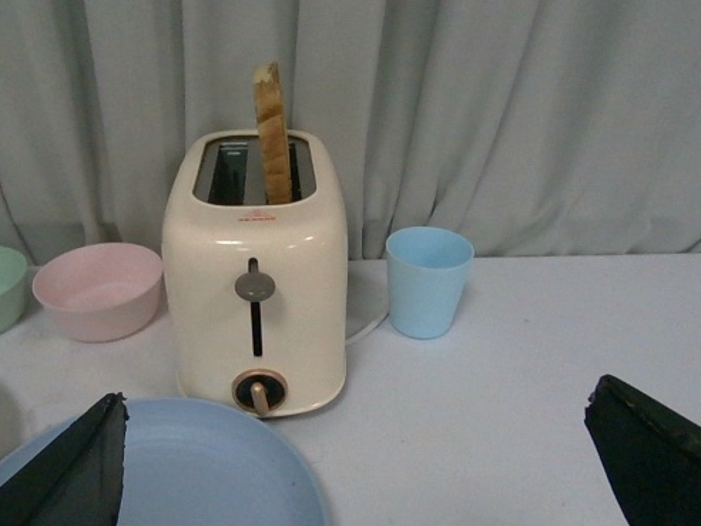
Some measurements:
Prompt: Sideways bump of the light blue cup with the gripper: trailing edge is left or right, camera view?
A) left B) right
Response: A) left

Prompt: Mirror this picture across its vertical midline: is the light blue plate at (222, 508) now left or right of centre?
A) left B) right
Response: B) right

